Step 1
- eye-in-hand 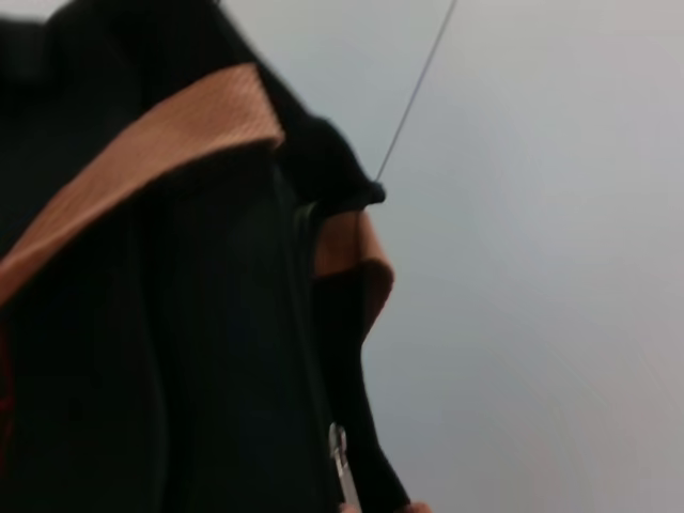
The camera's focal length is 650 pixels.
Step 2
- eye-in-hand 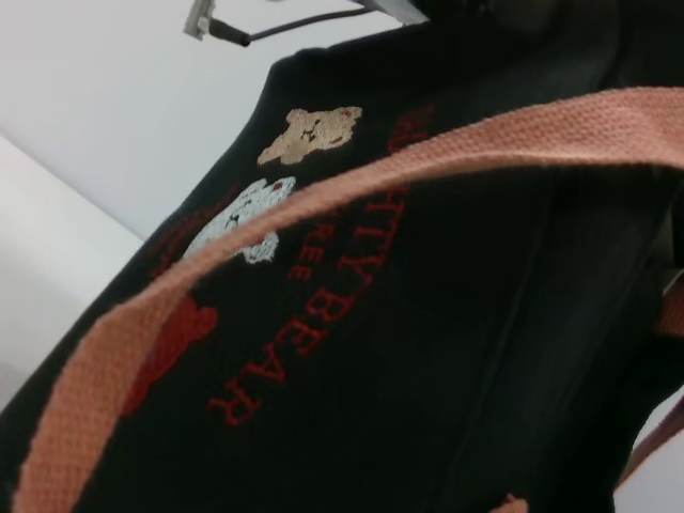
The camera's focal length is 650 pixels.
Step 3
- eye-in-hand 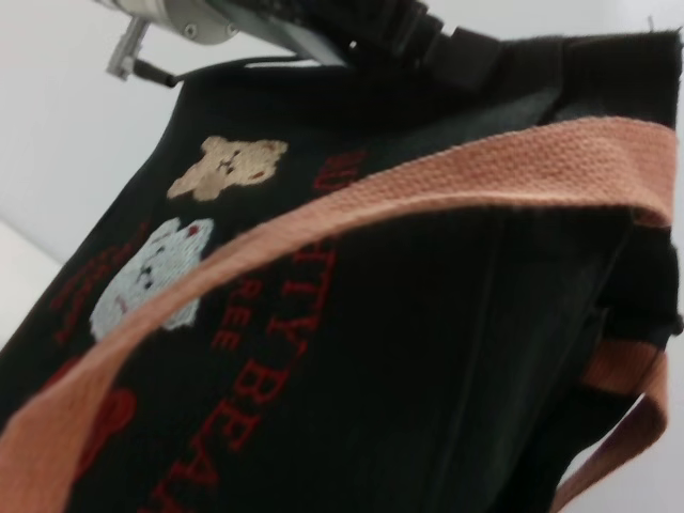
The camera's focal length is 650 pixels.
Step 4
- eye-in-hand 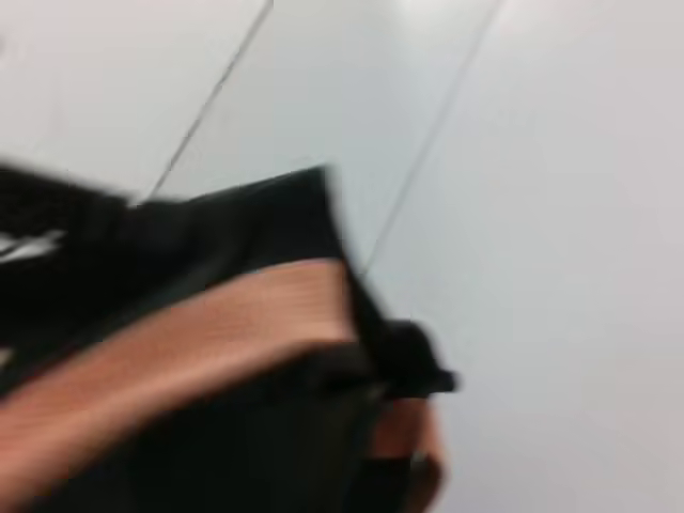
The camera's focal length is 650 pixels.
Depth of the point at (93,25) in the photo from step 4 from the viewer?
I'd say 749mm.
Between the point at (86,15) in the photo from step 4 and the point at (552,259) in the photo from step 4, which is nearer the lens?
Going with the point at (552,259) in the photo from step 4.
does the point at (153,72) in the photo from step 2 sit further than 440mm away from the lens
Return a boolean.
True
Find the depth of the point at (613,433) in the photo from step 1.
Roughly 398mm.
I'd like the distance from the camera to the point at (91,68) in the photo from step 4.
Its depth is about 745mm.
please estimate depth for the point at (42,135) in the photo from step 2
I'd say 763mm.
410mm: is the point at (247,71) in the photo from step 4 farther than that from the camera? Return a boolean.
True
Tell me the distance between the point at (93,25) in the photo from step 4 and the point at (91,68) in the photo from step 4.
They're about 50mm apart.
